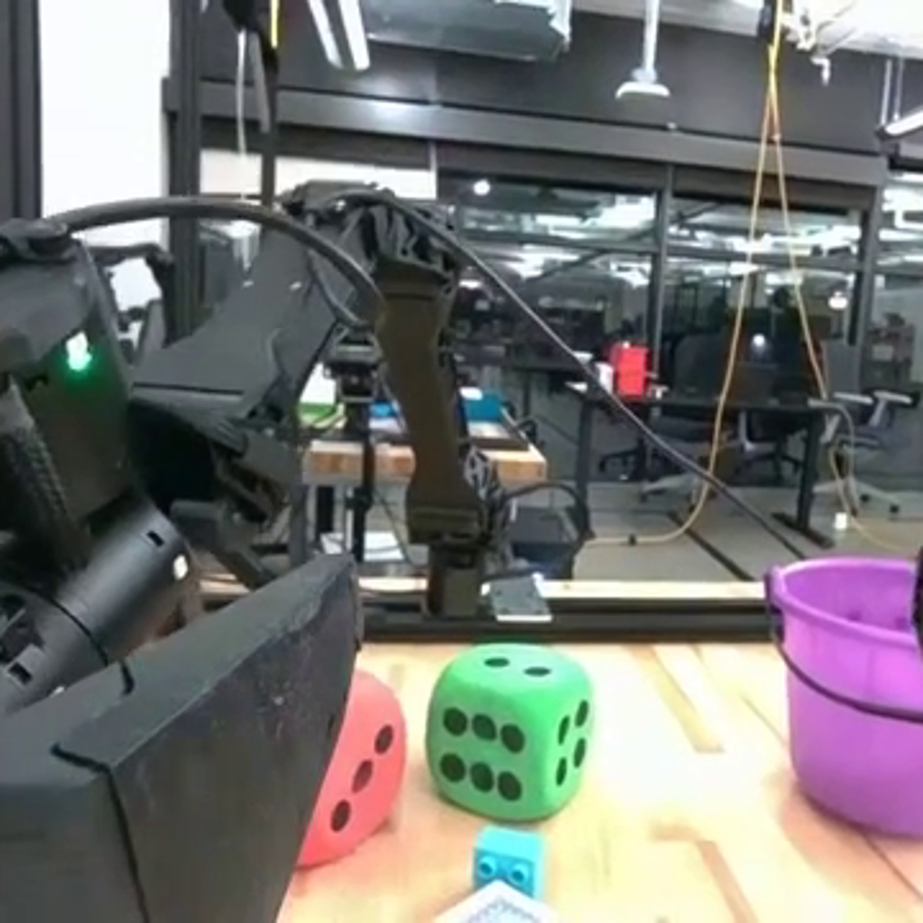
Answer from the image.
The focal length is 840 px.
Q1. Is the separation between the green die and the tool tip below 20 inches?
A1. yes

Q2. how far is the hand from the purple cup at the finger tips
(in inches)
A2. 15.4

